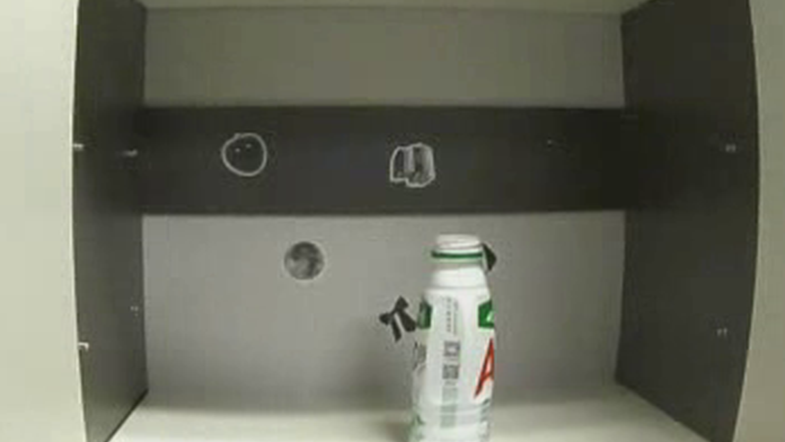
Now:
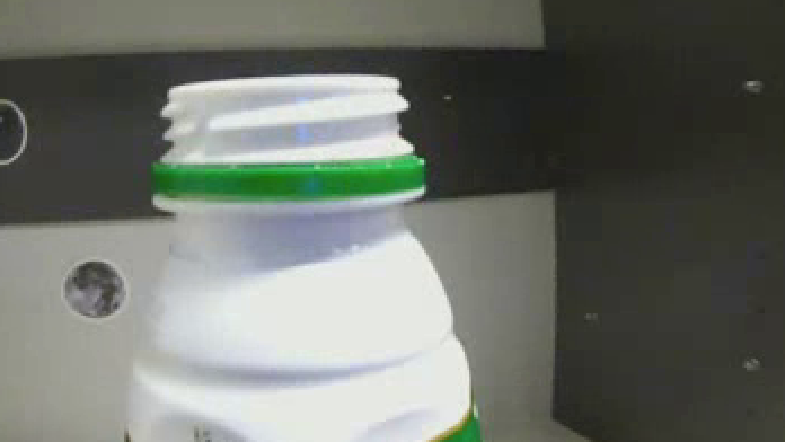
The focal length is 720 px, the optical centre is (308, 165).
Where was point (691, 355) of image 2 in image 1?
[691, 326]
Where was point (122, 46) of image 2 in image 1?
[333, 101]
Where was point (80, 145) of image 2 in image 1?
[302, 166]
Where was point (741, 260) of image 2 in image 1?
[718, 261]
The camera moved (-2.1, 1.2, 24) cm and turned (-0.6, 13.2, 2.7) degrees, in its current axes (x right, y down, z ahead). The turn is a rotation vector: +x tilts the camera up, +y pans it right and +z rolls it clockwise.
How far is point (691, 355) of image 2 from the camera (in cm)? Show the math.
In image 1: (691, 326)
Lens distortion: too large to triangulate
Depth by eye ≈ 36.8 cm
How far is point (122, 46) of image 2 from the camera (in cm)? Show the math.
In image 1: (333, 101)
Lens distortion: too large to triangulate
Depth by eye ≈ 45.0 cm
